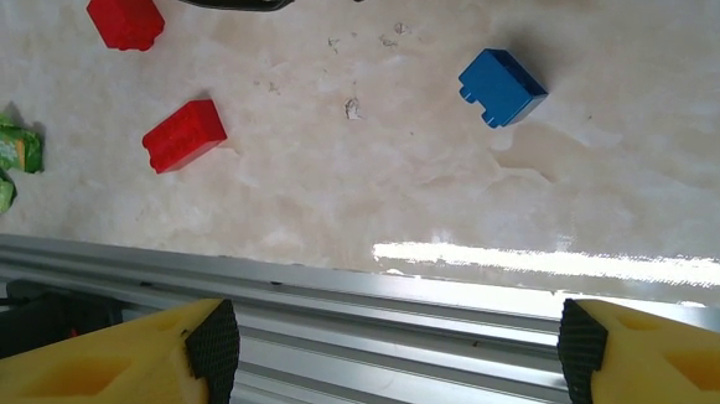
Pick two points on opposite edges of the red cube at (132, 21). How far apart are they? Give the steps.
Actual size ≈ 5.2 cm
Edges: (90, 5), (160, 32)
Size in the image = √((160 − 90)² + (32 − 5)²) = 75 px
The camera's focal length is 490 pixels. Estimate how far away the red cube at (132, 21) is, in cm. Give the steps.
Distance from the camera = focal length × actual size / size in the image = 490 × 5.2 / 75 = 34.0 cm
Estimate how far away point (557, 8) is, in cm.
23.1
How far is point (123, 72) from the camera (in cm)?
39.7
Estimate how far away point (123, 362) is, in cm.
6.8
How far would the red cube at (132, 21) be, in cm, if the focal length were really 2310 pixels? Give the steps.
Distance from the camera = focal length × actual size / size in the image = 2310 × 5.2 / 75 = 160.2 cm
